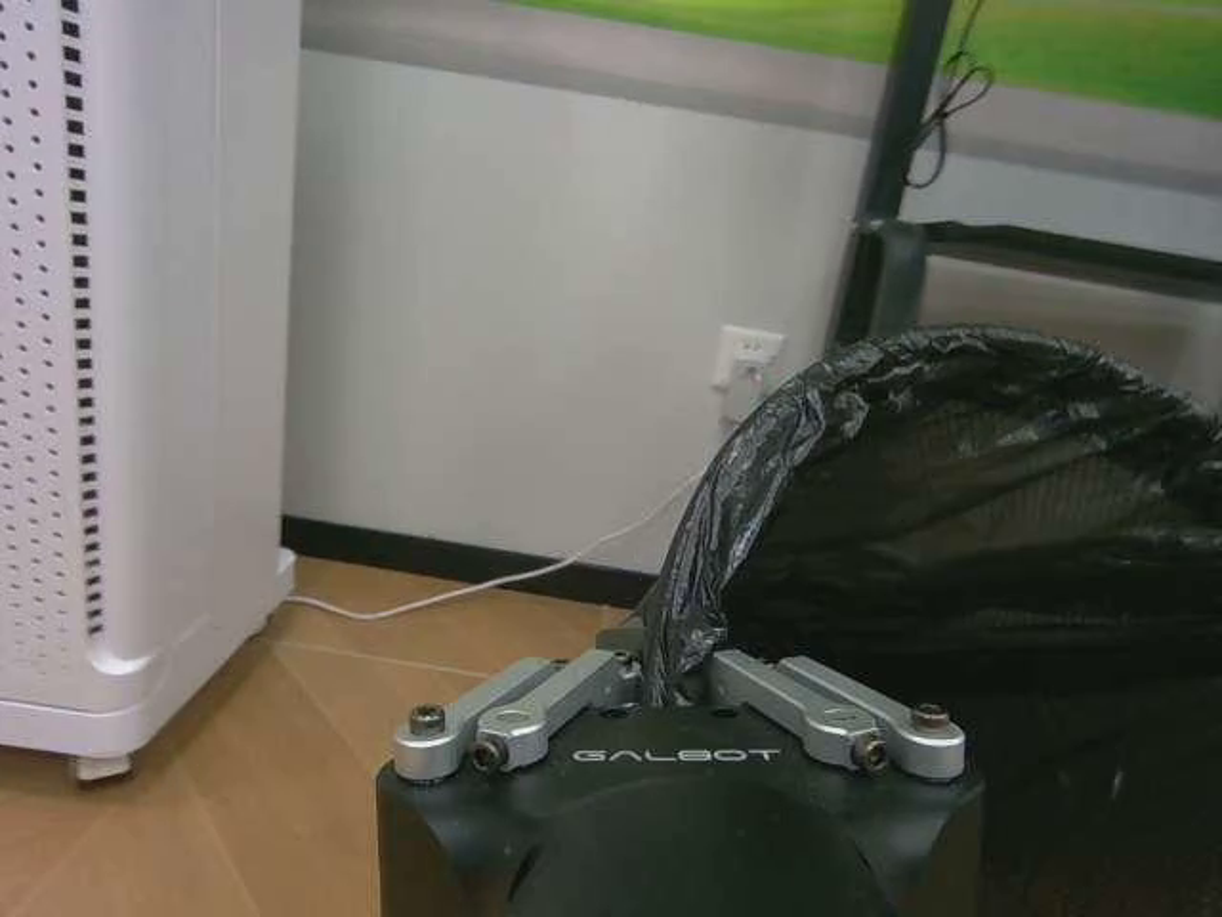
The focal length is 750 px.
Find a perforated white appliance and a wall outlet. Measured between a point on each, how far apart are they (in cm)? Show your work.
Perforated white appliance: at (149, 109), depth ≈ 50.3 cm
Wall outlet: at (745, 344), depth ≈ 100.5 cm
Offset in the image plane ≈ 49.5 cm
Depth offset = 100.5 - 50.3 = 50.2 cm
Distance = √(offset in the image plane² + depth offset²) = √(49.5² + 50.2²) = 70.5 cm
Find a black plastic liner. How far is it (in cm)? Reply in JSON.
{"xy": [969, 516], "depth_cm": 24.7}
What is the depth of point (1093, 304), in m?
0.980
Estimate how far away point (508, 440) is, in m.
1.064
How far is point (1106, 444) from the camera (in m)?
0.232
